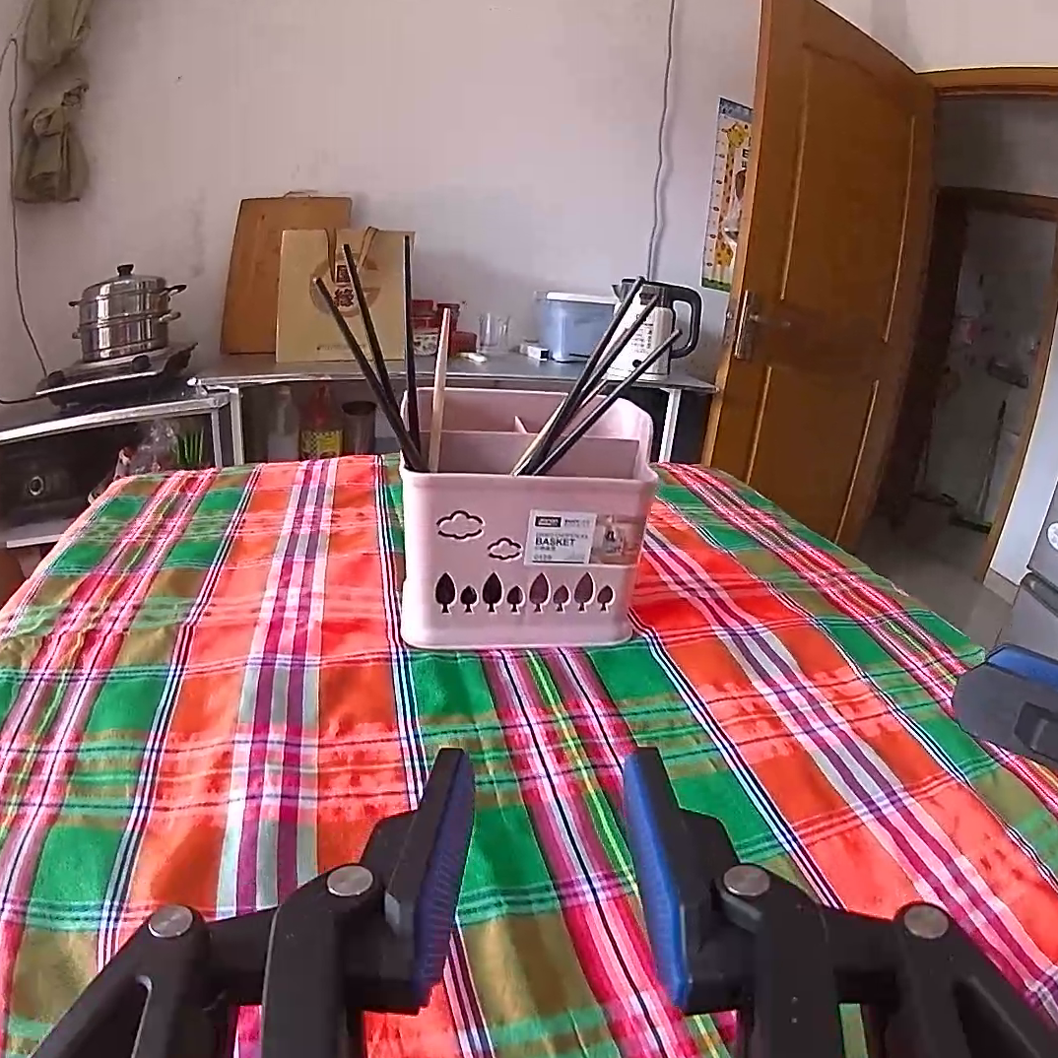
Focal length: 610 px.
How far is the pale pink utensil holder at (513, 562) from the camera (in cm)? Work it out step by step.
Physical size ≈ 14.0 cm
Edges: (404, 518), (647, 517)
Size in pixels = √((647 − 404)² + (518 − 517)²) = 243 px
Distance = focal length × physical size / size in pixels = 610 × 14.0 / 243 = 35.1 cm
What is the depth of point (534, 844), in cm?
24.6
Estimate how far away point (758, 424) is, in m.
1.516
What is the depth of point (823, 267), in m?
1.338
